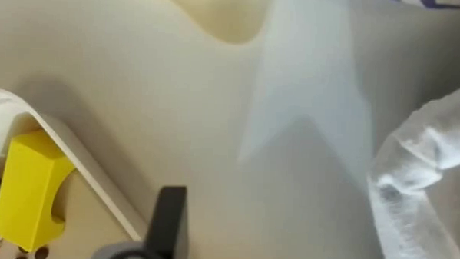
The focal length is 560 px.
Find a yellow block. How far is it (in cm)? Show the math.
Pixel: (27, 224)
Edges: (0, 183), (55, 195)
Apparent span = √((55 − 0)² + (195 − 183)²) = 56 px
Real span ≈ 3.3 cm
Distance = focal length × real span ÷ apparent span = 560 × 3.3 ÷ 56 = 33.0 cm
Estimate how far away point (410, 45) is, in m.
0.255
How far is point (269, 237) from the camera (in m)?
0.307
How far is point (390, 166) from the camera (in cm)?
20.8
